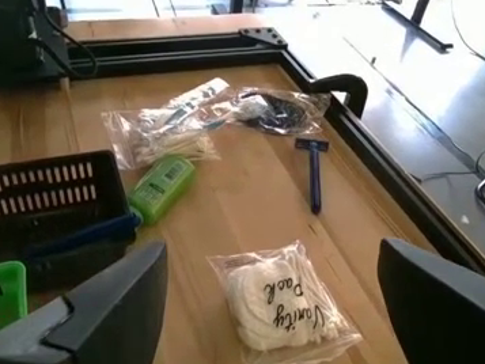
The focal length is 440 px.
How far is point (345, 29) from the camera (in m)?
2.969
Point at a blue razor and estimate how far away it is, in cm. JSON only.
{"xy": [314, 172], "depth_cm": 47.1}
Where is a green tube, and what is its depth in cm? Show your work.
Pixel: (159, 188)
Opposite edges: (145, 174), (175, 201)
Size in pixels = √((175 - 145)² + (201 - 174)²) = 40 px
True size ≈ 3.9 cm
Distance = focal length × true size / size in pixels = 440 × 3.9 / 40 = 42.9 cm
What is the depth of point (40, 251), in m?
0.323
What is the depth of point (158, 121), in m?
0.471
